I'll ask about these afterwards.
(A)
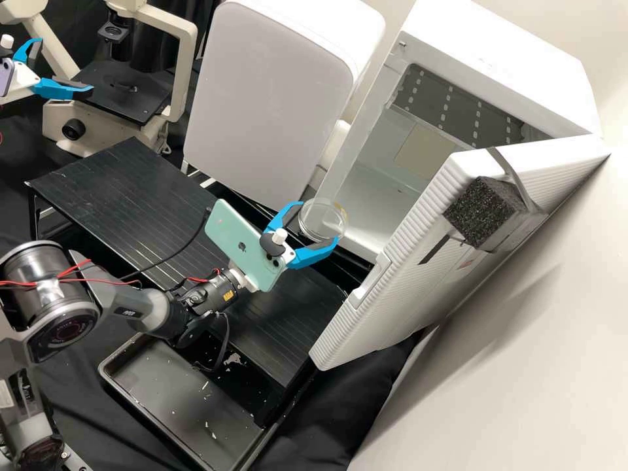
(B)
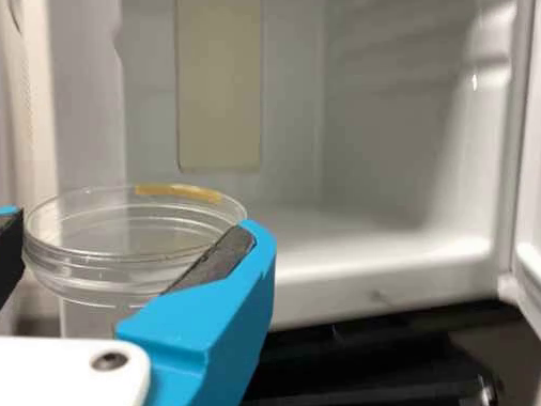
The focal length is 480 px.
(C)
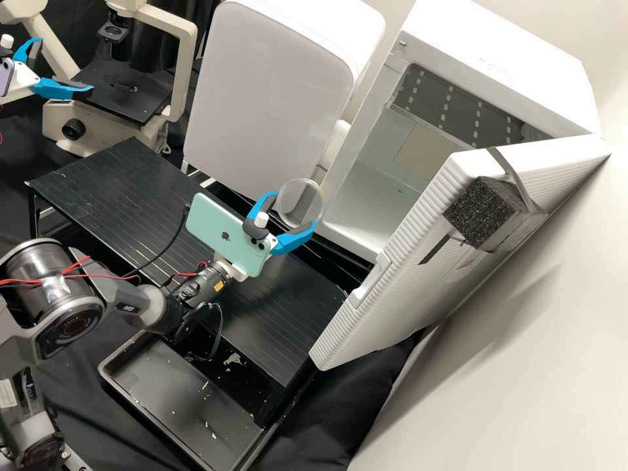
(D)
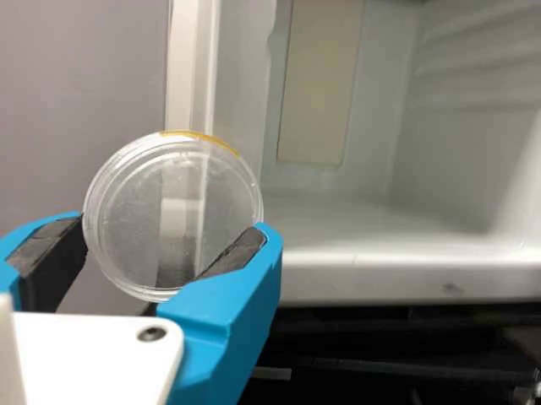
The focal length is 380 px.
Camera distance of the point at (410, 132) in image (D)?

roughly 49.8 cm

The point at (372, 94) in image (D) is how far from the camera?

roughly 49.3 cm

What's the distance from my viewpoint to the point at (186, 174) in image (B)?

roughly 52.0 cm

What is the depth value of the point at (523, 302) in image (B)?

roughly 33.3 cm

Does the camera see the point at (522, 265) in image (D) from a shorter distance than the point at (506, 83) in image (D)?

yes

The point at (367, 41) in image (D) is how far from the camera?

roughly 48.1 cm

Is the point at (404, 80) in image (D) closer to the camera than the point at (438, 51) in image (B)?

no

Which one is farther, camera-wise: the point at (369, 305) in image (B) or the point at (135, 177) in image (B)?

the point at (135, 177) in image (B)

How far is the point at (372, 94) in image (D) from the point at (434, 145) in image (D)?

roughly 10.2 cm

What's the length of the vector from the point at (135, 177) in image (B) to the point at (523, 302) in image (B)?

roughly 37.2 cm

